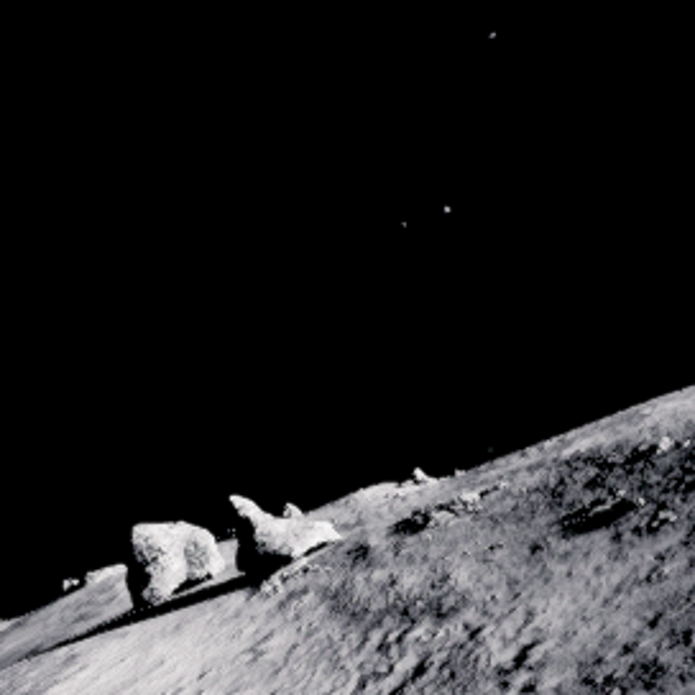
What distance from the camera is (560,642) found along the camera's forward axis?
2316 cm

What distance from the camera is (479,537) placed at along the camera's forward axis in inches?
1670

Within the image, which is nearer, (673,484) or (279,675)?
(279,675)

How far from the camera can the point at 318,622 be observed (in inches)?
1518

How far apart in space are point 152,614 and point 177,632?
31.4 feet

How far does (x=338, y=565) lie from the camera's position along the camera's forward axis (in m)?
48.1

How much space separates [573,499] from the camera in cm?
4175

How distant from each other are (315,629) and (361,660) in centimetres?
710

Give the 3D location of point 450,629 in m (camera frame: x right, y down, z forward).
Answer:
(3.93, 11.03, 30.29)

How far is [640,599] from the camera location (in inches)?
949

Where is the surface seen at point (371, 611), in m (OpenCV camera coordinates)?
(1.09, 12.70, 37.10)

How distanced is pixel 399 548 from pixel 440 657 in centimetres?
1972

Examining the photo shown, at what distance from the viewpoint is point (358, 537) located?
5353cm

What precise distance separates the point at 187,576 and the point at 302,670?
31.0 meters

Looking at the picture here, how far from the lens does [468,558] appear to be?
3971 centimetres

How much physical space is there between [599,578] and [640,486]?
11.2m

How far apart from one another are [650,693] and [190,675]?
86.7ft

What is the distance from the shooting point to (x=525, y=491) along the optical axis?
47.6 meters

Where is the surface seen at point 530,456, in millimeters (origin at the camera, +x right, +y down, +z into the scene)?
(13927, 9006, 63643)
